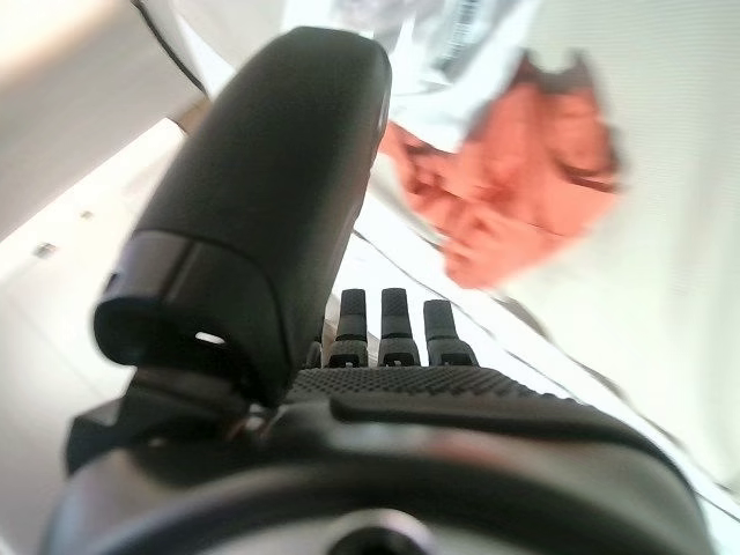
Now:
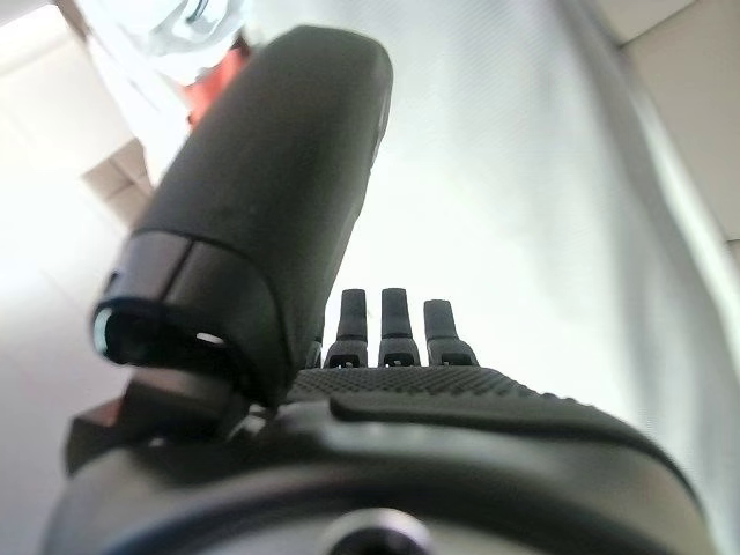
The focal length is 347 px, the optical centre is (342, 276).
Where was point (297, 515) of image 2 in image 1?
on the gripper
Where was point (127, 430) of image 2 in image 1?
on the gripper
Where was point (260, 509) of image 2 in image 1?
on the gripper
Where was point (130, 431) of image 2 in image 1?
on the gripper
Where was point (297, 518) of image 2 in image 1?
on the gripper
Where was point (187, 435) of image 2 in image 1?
on the gripper
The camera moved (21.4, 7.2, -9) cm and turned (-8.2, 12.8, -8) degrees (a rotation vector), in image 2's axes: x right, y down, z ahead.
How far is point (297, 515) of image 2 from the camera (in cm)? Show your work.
Match in image 1: it moves with the camera, so can't triangulate
Estimated depth ≈ 4.5 cm
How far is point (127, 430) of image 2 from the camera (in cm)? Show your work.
Match in image 1: it moves with the camera, so can't triangulate
Estimated depth ≈ 5.2 cm
